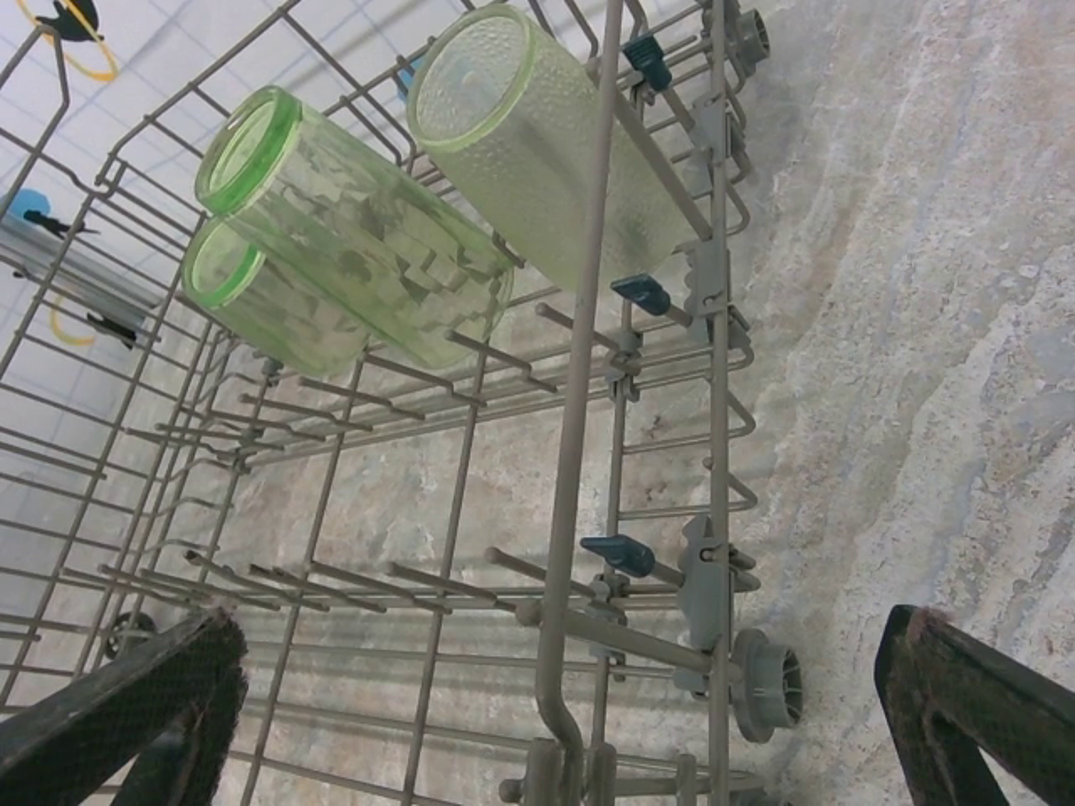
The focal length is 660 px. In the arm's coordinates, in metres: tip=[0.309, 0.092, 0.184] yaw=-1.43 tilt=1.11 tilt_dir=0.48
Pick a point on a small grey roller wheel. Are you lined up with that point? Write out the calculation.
Small grey roller wheel: pixel (766, 697)
Where the gripper would land if lowered straight down: (852, 735)
Gap right in the image ≈ -0.017 m
Gap up in the image ≈ 0.009 m
Image right, in the arm's axes = (cos(yaw), sin(yaw)) = (cos(-1.43), sin(-1.43)) = (0.140, -0.990)
Image up, in the arm's axes = (-sin(yaw), cos(yaw)) = (0.990, 0.140)
Move = gap right * image right + gap up * image up = -0.017 * (0.140, -0.990) + 0.009 * (0.990, 0.140) = (0.007, 0.018) m
Goal = tip + move = (0.309, 0.092) + (0.007, 0.018) = (0.316, 0.110) m
Length of the move = sqrt(0.007^2 + 0.018^2) = 0.019 m
Lined up (within 0.02 m)? 0.019 < 0.02, so yes
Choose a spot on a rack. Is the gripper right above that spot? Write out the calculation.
Rack: pixel (241, 460)
Where the gripper would land if lowered straight down: (852, 735)
Gap right in the image ≈ -0.353 m
Gap up in the image ≈ 0.183 m
Image right, in the arm's axes = (cos(yaw), sin(yaw)) = (cos(-1.43), sin(-1.43)) = (0.140, -0.990)
Image up, in the arm's axes = (-sin(yaw), cos(yaw)) = (0.990, 0.140)
Move = gap right * image right + gap up * image up = -0.353 * (0.140, -0.990) + 0.183 * (0.990, 0.140) = (0.132, 0.375) m
Goal = tip + move = (0.309, 0.092) + (0.132, 0.375) = (0.441, 0.467) m
Length of the move = sqrt(0.132^2 + 0.375^2) = 0.398 m
Lined up (within 0.02 m)? 0.398 >= 0.02, so no
